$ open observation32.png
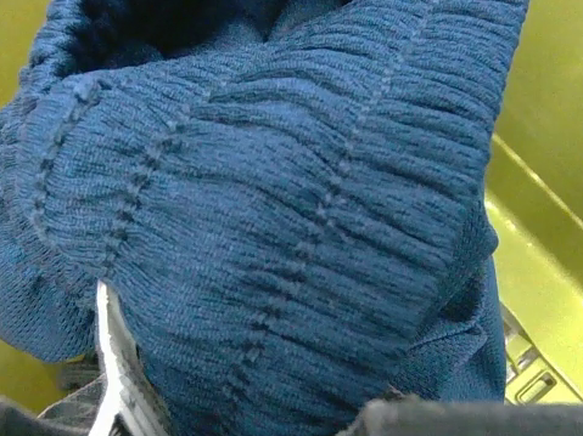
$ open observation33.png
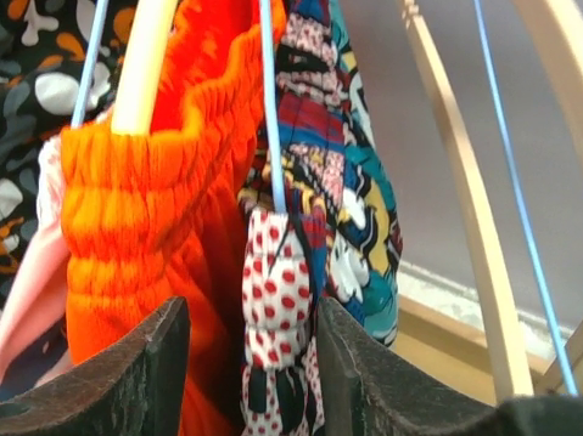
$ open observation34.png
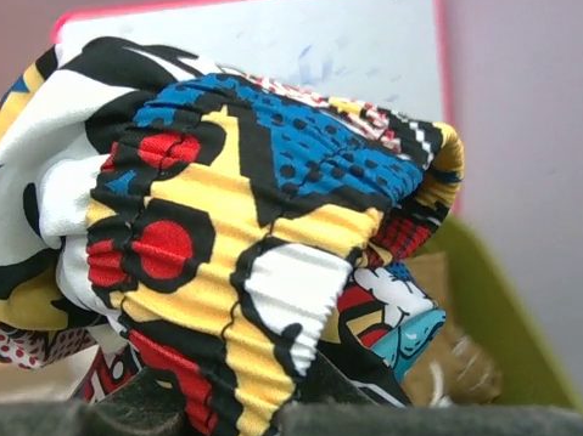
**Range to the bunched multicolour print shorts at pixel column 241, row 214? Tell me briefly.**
It's 0.079 meters away.

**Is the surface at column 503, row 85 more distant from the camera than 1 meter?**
No

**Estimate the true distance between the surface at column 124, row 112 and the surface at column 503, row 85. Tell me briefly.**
Around 0.527 meters, point to point.

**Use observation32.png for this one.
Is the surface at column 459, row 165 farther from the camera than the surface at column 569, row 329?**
No

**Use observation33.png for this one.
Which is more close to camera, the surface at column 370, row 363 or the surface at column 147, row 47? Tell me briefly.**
That would be the surface at column 370, row 363.

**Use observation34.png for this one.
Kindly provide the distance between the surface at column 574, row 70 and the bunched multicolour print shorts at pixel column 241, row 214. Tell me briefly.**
My estimate is 0.474 meters.

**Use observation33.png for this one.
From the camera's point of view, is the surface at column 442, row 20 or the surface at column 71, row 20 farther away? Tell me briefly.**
That would be the surface at column 442, row 20.

